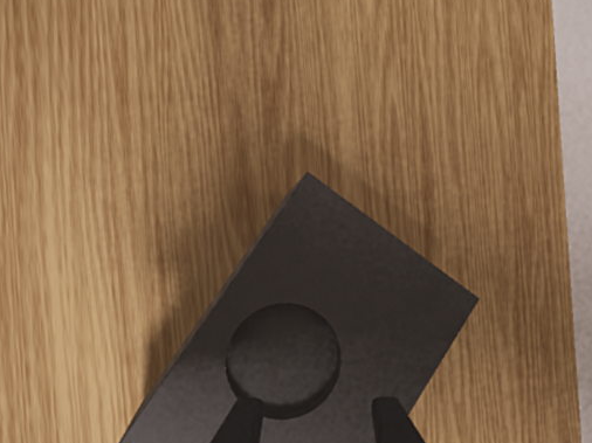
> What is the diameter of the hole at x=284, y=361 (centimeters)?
4
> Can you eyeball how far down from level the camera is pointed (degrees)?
79
